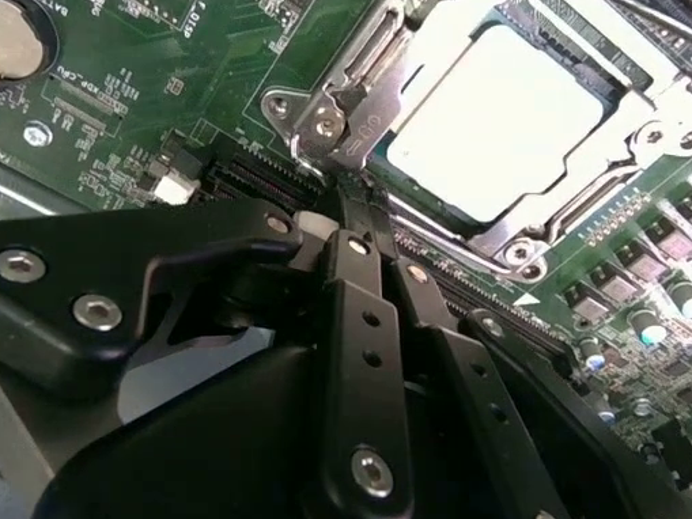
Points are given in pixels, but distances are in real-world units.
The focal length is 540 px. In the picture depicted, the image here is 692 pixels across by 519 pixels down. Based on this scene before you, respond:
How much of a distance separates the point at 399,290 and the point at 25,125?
11.4cm

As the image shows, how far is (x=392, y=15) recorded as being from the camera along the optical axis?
121 mm

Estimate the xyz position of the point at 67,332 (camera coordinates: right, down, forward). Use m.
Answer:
(-0.034, 0.009, 0.065)

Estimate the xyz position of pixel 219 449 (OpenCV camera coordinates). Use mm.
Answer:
(-15, 23, 65)

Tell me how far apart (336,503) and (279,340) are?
51 millimetres

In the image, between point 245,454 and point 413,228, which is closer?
point 245,454

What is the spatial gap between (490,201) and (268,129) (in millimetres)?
64

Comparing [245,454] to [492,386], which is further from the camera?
[492,386]

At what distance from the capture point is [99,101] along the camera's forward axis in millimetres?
141

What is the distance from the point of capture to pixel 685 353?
19.6cm

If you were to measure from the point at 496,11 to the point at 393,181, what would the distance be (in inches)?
1.94

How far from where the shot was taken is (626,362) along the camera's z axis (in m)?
0.198

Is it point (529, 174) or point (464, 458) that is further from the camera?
point (529, 174)

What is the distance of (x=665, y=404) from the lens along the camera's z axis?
0.697 ft

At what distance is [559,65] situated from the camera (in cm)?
12.6

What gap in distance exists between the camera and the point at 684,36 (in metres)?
0.129

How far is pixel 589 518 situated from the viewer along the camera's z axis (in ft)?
0.291
